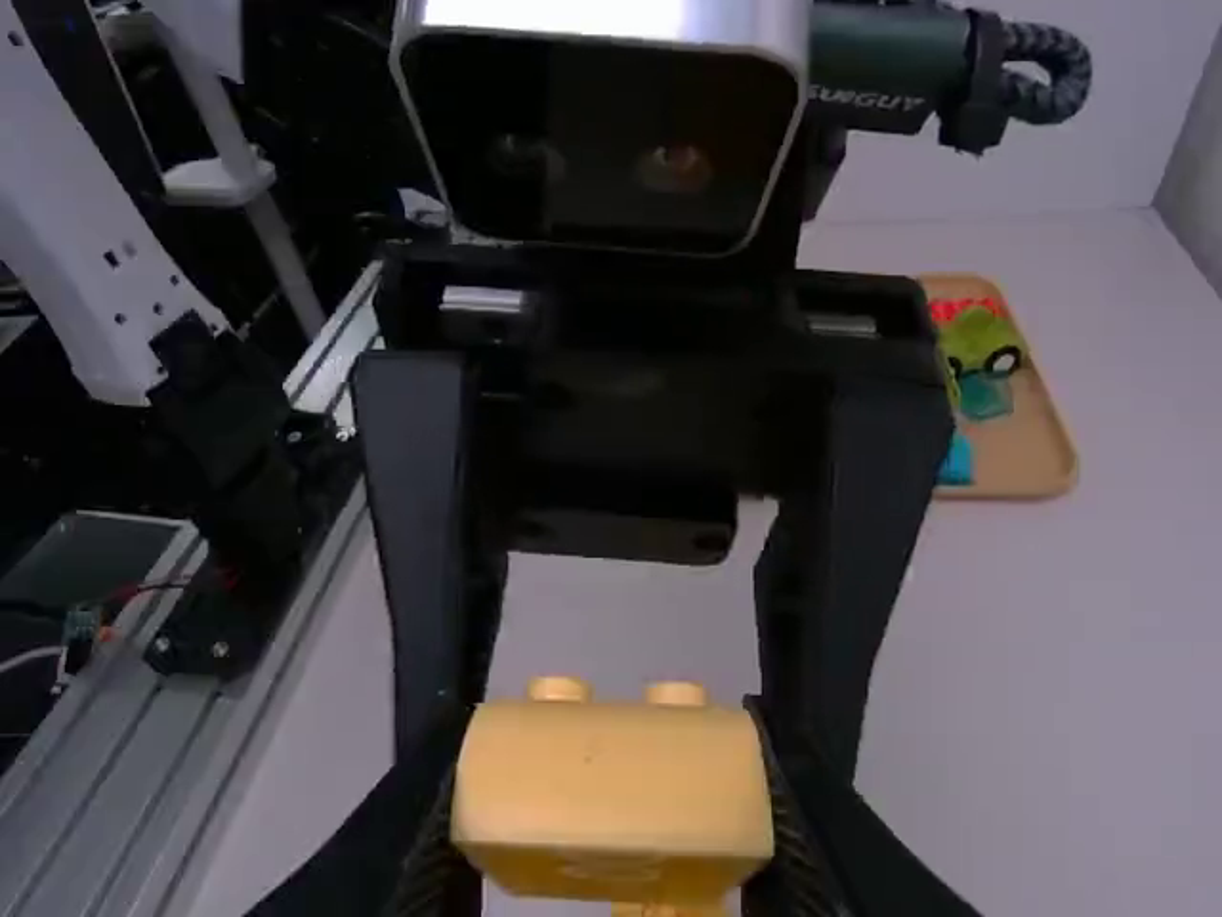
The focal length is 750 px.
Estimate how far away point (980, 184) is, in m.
0.744
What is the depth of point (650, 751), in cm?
7.6
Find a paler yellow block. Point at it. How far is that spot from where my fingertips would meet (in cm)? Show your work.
Where the fingertips would meet: pixel (618, 742), depth: about 9.5 cm
Paler yellow block: pixel (587, 801), depth: about 7.2 cm
Forward = object depth - fingertip depth = 7.2 - 9.5 = -2.3 cm
Right of the fingertips: about -0.3 cm
Down from the fingertips: about -0.3 cm
Total distance = sqrt(forward^2 + right^2 + down^2) = sqrt((-2.3)^2 + (-0.3)^2 + (-0.3)^2) = 2.3 cm
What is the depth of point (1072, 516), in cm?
48.7
